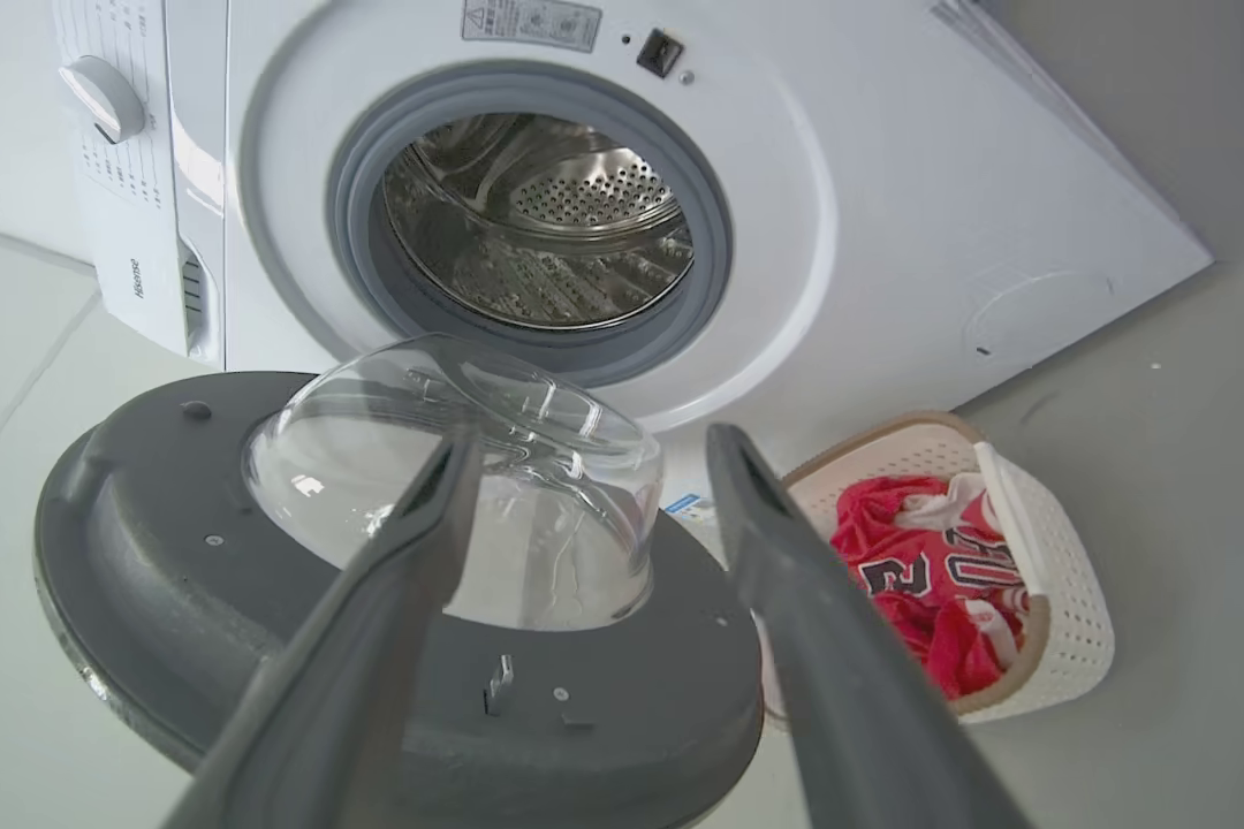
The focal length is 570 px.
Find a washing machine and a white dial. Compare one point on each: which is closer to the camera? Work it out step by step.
Washing machine: at (776, 208), depth ≈ 43.1 cm
White dial: at (106, 96), depth ≈ 37.2 cm
Comparison: 37.2 < 43.1
Answer: white dial
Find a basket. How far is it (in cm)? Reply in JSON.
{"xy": [925, 445], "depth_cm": 51.6}
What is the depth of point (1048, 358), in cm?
54.5
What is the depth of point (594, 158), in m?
0.808
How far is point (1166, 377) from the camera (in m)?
0.451
